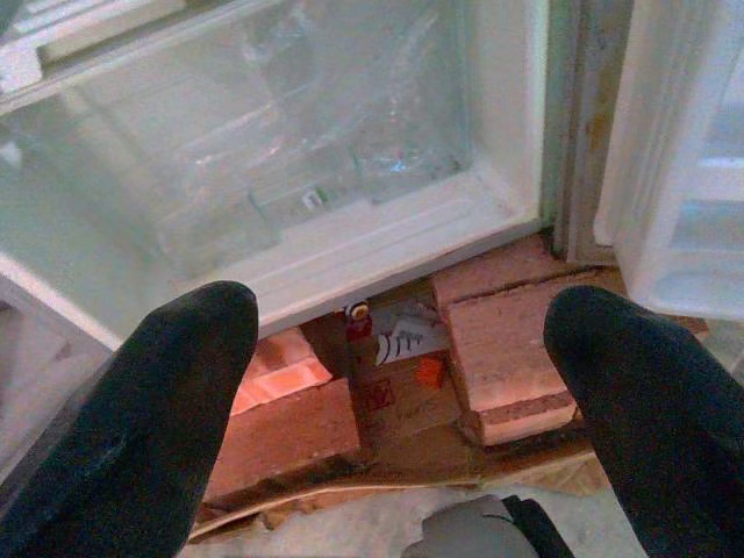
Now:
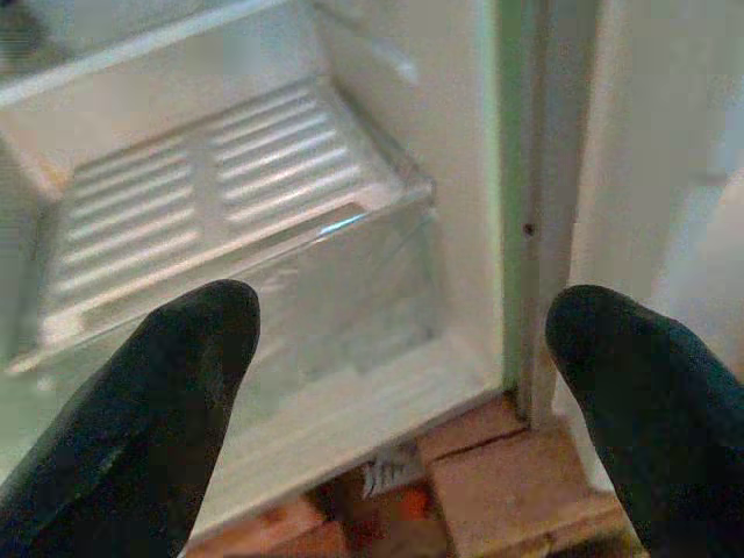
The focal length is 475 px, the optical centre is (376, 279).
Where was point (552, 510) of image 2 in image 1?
hidden
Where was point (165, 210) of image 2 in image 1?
out of view
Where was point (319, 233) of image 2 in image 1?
out of view
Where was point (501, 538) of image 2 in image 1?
[520, 382]
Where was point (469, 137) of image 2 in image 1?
out of view
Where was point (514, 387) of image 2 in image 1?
[550, 225]
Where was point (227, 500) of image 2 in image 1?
hidden
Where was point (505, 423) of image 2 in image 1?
[536, 263]
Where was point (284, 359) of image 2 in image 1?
[287, 172]
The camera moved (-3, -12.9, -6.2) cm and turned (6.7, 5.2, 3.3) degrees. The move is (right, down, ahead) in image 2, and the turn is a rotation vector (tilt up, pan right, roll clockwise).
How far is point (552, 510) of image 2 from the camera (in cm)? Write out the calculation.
Match in image 1: hidden, so can't triangulate
Depth ≈ 47.9 cm
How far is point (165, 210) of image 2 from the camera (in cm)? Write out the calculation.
Match in image 1: out of view, so can't triangulate
Depth ≈ 40.5 cm
